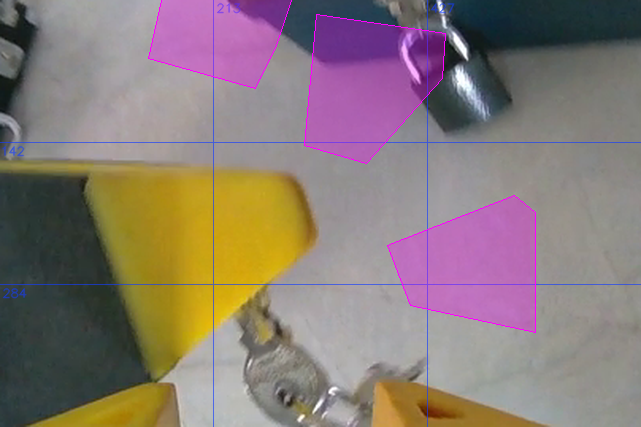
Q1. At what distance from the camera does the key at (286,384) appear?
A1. 0.120 metres

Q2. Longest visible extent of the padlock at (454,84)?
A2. 0.050 metres

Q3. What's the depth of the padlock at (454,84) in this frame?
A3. 0.255 metres

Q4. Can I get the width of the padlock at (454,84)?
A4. 0.029 metres

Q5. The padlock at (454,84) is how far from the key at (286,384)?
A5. 0.173 metres

